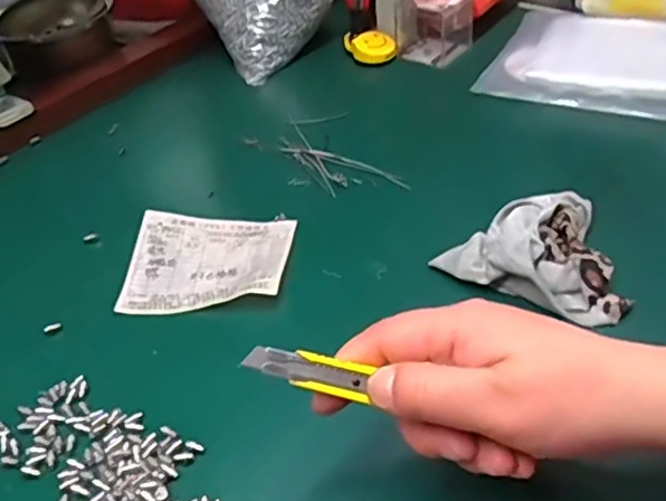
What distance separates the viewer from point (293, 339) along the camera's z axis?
40.6cm

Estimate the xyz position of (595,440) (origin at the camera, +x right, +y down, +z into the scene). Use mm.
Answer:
(99, 72, 257)

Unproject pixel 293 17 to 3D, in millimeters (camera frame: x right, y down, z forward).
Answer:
(-39, -229, 666)

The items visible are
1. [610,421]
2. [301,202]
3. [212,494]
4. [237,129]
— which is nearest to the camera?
[610,421]

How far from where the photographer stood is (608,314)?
39.0cm

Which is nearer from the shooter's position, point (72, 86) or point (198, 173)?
point (198, 173)

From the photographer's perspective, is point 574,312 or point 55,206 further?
point 55,206

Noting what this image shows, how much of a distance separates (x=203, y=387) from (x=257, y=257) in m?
0.108

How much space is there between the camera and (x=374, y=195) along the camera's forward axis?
0.512m

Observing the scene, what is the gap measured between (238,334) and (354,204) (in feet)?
0.491

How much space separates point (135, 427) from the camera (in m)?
0.362

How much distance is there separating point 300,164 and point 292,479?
0.900 feet

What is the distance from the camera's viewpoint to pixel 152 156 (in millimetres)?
577

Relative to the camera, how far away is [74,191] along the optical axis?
547mm

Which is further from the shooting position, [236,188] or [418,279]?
[236,188]

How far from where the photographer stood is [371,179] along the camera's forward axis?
1.724 feet

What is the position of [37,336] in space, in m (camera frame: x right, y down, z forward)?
(-0.185, 0.054, 0.425)

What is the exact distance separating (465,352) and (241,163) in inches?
13.02

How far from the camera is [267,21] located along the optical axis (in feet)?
2.184

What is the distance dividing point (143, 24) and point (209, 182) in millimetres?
280

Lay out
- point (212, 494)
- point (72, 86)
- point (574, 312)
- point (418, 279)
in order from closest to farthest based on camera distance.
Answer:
point (212, 494) < point (574, 312) < point (418, 279) < point (72, 86)

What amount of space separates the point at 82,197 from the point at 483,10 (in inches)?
16.52

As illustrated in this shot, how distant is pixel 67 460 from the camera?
35.2 centimetres
